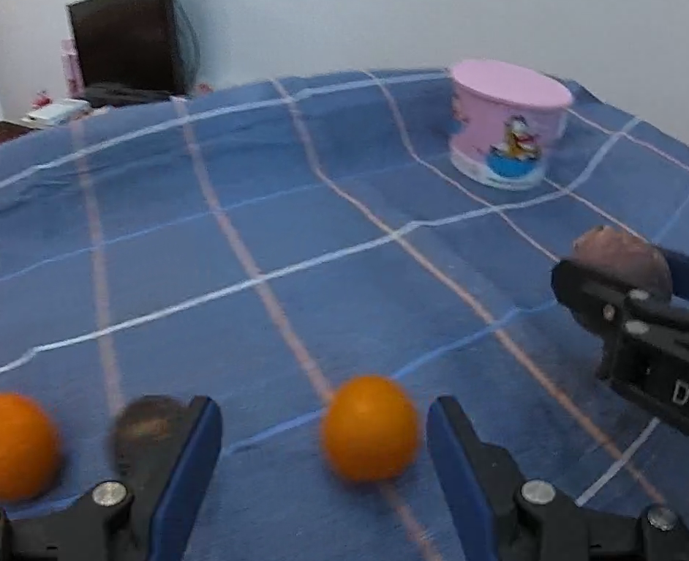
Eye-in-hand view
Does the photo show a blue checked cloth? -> yes
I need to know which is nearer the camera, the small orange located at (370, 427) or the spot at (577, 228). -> the small orange located at (370, 427)
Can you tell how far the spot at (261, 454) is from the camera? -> 6.4 inches
